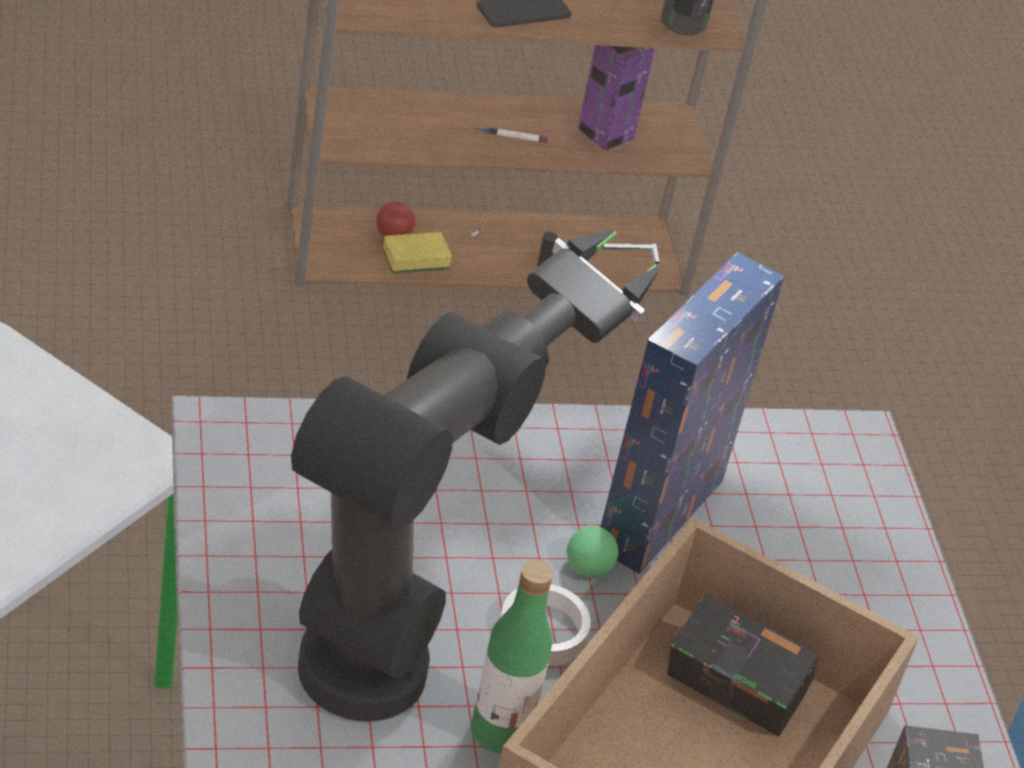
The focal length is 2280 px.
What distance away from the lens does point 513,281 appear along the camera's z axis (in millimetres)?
4190

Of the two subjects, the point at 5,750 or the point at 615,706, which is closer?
the point at 615,706

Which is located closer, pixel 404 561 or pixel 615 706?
pixel 404 561

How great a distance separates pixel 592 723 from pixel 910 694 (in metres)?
0.350

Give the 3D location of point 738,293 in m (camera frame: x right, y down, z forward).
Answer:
(0.233, -0.093, 2.344)

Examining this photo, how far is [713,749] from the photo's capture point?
2282 mm

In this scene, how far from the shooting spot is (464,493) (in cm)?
250.1

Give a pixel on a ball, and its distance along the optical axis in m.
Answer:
(592, 551), 2.399 m

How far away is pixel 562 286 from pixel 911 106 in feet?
8.602

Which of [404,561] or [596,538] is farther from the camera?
[596,538]

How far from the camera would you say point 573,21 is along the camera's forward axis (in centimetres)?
387.3

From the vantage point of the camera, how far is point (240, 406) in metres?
2.549

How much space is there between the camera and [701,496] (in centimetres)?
252.4

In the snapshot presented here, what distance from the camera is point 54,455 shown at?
304.9 cm

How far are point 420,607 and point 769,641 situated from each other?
0.369 meters

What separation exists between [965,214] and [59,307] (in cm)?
181.6

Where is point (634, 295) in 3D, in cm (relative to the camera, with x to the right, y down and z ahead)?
(12.9, -9.3, 239.6)

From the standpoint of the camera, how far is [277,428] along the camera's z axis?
2.532m
